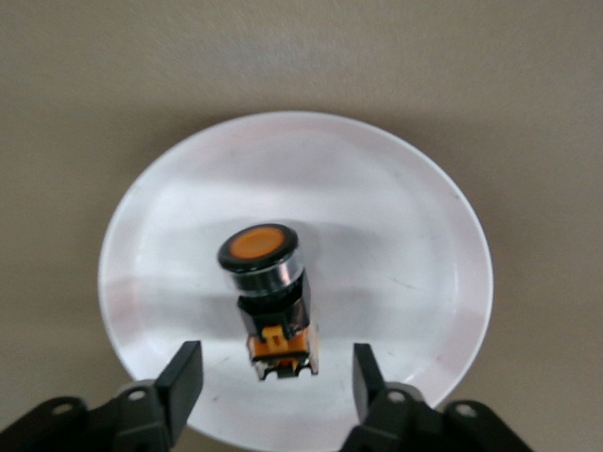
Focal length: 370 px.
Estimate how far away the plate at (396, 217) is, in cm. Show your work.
Real size ~ 18.0 cm
Opposite edges: (118, 356), (468, 203)
Apparent size = sqrt((468 - 118)**2 + (356 - 203)**2) = 382 px
Depth = focal length * real size / apparent size = 370 * 18.0 / 382 = 17.4 cm
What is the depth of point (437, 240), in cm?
16.9
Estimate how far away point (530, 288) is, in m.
0.19
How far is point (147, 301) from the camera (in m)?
0.18
